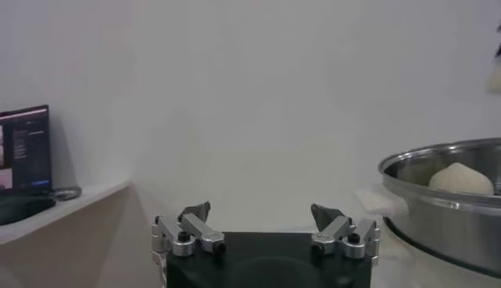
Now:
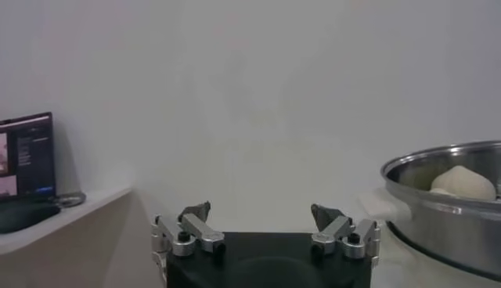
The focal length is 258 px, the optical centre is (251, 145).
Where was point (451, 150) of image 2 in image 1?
[449, 148]
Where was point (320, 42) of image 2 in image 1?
[320, 38]
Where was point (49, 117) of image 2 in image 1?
[46, 109]
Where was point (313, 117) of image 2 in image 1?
[312, 113]
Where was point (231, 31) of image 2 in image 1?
[230, 26]
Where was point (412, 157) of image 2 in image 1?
[410, 154]
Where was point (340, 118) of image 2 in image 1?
[338, 115]
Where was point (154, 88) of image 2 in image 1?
[152, 82]
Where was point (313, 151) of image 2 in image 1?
[311, 148]
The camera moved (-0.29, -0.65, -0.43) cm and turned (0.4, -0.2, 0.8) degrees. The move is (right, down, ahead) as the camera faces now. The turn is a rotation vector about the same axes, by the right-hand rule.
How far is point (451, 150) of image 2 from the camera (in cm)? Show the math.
Same point in image 1: (449, 148)
Lens distortion: small
With the camera's turn undone = (449, 148) rotated by (-0.4, 0.2, -0.8) degrees = (450, 147)
Parallax in y = 147 - 150 = -3 px, too small to triangulate
Depth by eye ~ 41.7 cm
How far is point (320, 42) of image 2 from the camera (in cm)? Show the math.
Same point in image 1: (320, 38)
Lens distortion: small
With the camera's turn undone = (320, 38) rotated by (-0.4, 0.2, -0.8) degrees = (319, 39)
Parallax in y = 39 - 42 = -3 px, too small to triangulate
Depth by eye ~ 65.0 cm
